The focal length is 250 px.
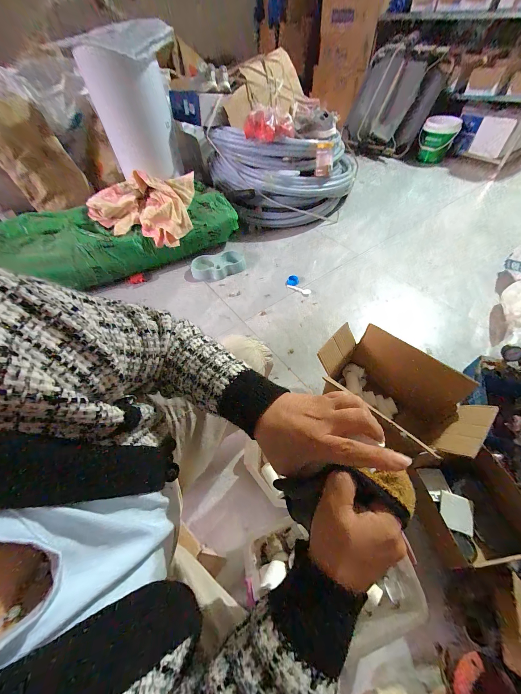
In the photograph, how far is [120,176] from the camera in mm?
1609

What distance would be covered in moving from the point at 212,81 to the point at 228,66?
166 mm

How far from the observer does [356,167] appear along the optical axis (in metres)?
2.008

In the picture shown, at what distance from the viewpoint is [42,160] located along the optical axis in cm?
152.5

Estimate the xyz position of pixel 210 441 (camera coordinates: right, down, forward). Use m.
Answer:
(-0.091, 0.174, 0.462)

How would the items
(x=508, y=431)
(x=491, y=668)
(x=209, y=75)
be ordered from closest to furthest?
(x=491, y=668) → (x=508, y=431) → (x=209, y=75)

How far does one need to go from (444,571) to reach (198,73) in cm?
241.9

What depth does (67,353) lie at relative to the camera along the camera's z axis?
194 mm

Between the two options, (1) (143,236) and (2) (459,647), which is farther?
(1) (143,236)

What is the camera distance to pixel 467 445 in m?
0.610

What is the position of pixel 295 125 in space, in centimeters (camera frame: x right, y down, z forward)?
(21.4, -134.7, 152.7)

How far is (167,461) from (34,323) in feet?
0.653

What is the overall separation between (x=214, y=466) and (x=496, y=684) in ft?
2.506

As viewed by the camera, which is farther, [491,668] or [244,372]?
[491,668]

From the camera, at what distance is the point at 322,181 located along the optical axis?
1.512 m

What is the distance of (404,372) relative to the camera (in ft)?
2.621

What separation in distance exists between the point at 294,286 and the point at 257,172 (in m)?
0.728

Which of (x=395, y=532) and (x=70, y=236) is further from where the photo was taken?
(x=70, y=236)

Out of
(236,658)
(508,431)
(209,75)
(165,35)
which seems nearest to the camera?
(236,658)

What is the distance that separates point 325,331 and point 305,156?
111.2 cm

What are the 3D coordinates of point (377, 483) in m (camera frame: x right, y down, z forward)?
(0.105, 0.123, 0.226)

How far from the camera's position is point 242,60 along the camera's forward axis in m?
1.306

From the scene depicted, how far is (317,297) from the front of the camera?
125.7 centimetres
